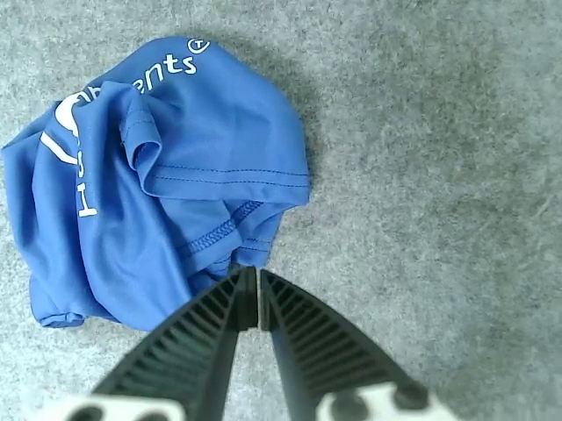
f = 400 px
depth from camera for the unfolded blue shirt near (166, 167)
(Unit: mm) No need to be exact.
Answer: The depth is 209 millimetres.
The spot at (44, 320): more than 100 millimetres from the lens or not? (Y/N)
Answer: Y.
how far away is the spot at (399, 138) from the camera in this shot
(Unit: mm) No need to be exact.
Answer: 245 millimetres.
depth from camera for the spot at (453, 39)
(Unit: mm) No need to be exact.
Answer: 235 millimetres.
How far away from the viewer does the spot at (493, 139) sit, in mm? No need to be exact.
Answer: That's 239 millimetres.
